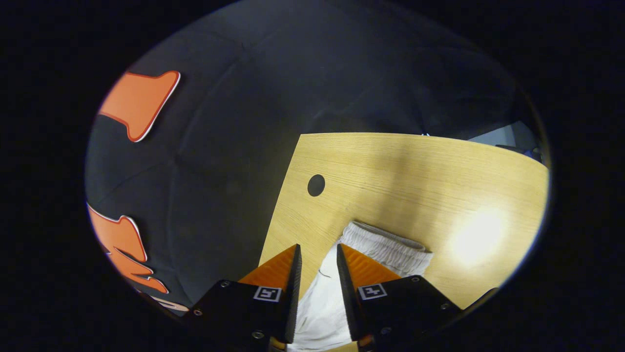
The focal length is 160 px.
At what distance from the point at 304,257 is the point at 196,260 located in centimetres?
28.3

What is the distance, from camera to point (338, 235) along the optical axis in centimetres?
26.8

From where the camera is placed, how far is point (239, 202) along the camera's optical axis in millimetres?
330

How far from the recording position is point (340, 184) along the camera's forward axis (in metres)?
0.295

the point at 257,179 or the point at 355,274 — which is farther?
the point at 257,179

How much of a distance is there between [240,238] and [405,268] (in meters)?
0.383

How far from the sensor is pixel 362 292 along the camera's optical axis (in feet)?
0.200

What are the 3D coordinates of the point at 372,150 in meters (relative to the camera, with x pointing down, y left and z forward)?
(-0.060, -0.105, 0.261)

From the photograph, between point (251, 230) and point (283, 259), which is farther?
point (251, 230)

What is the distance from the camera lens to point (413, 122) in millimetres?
419

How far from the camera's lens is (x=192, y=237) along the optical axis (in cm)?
24.5

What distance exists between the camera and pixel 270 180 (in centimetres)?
38.8

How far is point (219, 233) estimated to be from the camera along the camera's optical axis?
30.4cm

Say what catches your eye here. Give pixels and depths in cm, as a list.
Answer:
- elastic waist [385, 247]: 18.8 cm

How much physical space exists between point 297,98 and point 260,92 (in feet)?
0.331

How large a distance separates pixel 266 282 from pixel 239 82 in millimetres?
345

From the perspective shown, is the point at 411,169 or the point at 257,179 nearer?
the point at 411,169

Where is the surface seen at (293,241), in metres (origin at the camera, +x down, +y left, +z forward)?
(0.169, 0.049, 0.347)
